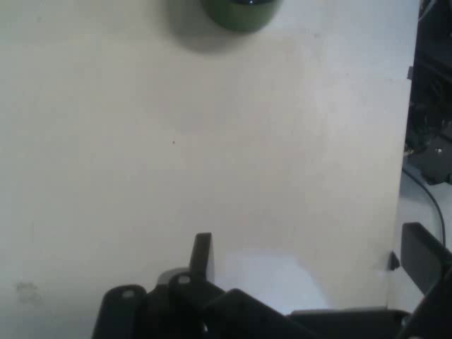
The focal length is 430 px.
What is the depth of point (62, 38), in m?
0.386
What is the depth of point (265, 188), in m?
0.397
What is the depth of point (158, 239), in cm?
38.6
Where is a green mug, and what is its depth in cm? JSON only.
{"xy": [240, 10], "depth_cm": 36.5}
